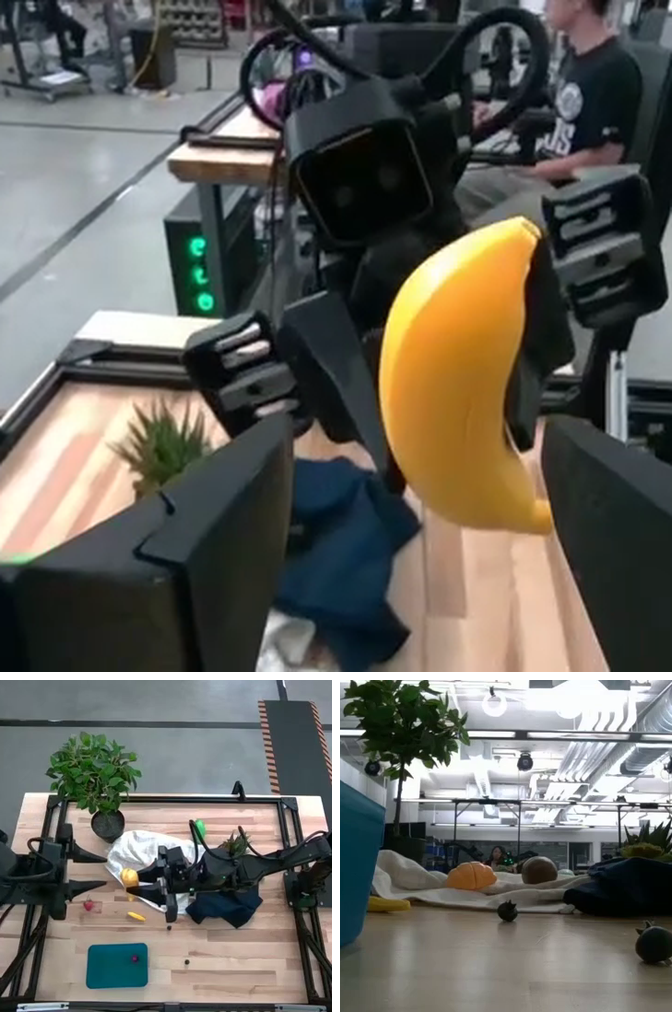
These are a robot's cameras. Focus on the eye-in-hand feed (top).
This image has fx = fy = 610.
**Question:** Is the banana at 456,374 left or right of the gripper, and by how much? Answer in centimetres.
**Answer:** right 0.9

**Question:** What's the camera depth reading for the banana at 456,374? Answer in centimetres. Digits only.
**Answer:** 14.0

